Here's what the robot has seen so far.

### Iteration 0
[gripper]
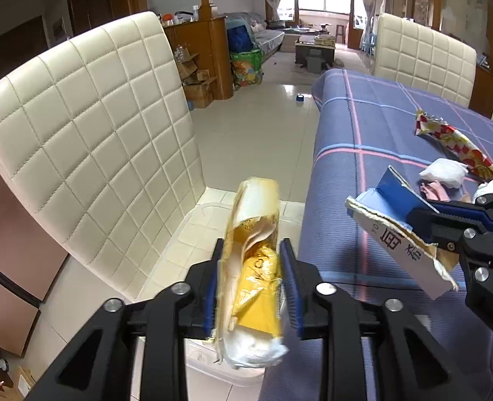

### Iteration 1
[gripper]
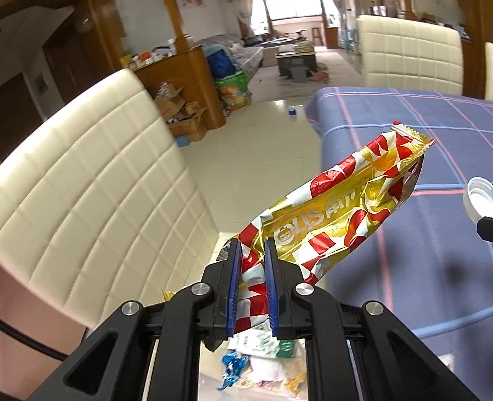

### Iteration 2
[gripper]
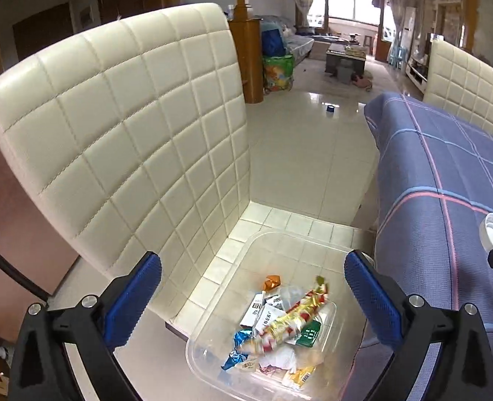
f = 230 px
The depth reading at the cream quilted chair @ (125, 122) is 22.3 cm.
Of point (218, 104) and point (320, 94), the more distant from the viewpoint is point (320, 94).
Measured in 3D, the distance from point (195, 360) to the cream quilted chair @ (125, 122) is 30.6 cm.
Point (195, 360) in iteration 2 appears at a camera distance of 23.8 cm.
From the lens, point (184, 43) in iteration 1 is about 167.3 cm away.
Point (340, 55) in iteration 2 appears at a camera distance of 247.1 cm.
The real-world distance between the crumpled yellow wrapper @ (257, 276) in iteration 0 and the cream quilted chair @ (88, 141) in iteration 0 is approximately 32.8 cm.
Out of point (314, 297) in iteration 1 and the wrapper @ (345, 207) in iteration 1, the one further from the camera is the wrapper @ (345, 207) in iteration 1.
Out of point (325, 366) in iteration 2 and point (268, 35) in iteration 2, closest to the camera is point (325, 366) in iteration 2.
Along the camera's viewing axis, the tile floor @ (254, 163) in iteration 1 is 167.3 cm out.
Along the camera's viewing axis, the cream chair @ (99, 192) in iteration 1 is 29.8 cm out.
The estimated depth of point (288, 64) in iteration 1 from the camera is 277.4 cm.
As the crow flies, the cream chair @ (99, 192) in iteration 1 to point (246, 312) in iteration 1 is 30.6 cm.
